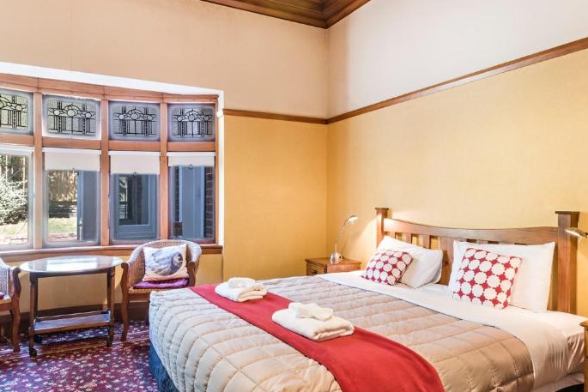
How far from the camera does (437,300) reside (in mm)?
3039

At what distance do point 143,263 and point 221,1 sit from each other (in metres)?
3.03

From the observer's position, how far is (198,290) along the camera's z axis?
127 inches

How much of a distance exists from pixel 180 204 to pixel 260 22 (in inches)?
93.4

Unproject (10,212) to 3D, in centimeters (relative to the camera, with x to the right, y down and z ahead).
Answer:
(-302, 18, 435)

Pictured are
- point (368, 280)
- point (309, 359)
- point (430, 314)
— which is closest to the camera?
point (309, 359)

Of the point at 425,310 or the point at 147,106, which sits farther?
the point at 147,106

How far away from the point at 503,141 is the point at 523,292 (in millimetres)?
1177

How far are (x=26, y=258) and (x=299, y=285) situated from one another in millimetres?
2916

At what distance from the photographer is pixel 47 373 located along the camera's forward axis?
10.4ft

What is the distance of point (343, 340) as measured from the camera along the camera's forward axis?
7.00ft

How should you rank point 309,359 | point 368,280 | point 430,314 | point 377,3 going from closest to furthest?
point 309,359 < point 430,314 < point 368,280 < point 377,3

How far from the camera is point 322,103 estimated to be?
5.44 m

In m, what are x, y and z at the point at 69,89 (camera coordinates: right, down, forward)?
(-2.45, -1.16, 4.53)

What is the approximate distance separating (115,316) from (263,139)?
8.56 ft

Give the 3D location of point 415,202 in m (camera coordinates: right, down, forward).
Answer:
(1.17, 0.06, 4.12)

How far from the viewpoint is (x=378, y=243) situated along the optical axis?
4.43 metres

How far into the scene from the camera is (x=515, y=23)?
10.8ft

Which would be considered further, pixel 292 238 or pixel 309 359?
pixel 292 238

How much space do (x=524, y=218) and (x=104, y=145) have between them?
426cm

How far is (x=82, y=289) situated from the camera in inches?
176

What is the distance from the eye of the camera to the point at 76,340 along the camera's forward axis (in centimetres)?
385

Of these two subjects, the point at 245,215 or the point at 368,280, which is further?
the point at 245,215
